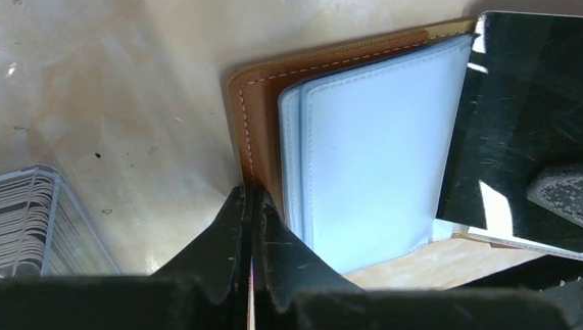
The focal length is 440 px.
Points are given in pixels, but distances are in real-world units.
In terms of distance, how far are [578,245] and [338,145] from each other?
92 mm

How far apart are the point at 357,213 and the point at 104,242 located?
0.089 metres

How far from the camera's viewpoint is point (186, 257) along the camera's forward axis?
8.6cm

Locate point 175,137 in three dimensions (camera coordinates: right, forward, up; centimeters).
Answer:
(-3.4, 12.6, 0.8)

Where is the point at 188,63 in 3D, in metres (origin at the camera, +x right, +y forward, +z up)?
(-0.027, 0.112, 0.026)

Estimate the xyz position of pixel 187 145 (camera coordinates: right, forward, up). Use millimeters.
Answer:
(-31, 130, 6)

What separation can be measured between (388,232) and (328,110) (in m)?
0.069

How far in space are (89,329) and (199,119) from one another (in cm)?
9.9

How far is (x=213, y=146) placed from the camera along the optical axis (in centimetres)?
13.3

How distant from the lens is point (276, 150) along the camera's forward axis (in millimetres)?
135

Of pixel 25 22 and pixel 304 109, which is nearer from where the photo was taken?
pixel 25 22

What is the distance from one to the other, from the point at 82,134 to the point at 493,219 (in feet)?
0.479

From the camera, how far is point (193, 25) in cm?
10.5

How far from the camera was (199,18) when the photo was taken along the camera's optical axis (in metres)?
0.105

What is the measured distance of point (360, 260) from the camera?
0.183 meters

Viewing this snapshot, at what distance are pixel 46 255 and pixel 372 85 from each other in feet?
0.316

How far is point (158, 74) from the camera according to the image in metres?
0.111

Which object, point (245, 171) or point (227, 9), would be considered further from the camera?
point (245, 171)

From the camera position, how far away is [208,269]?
8.0 cm

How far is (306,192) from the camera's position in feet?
0.479

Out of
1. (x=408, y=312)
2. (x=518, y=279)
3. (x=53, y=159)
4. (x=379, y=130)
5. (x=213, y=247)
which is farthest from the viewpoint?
(x=518, y=279)

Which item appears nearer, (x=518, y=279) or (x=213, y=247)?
(x=213, y=247)

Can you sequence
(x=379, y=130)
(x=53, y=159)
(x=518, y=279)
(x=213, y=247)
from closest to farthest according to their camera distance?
(x=213, y=247)
(x=53, y=159)
(x=379, y=130)
(x=518, y=279)
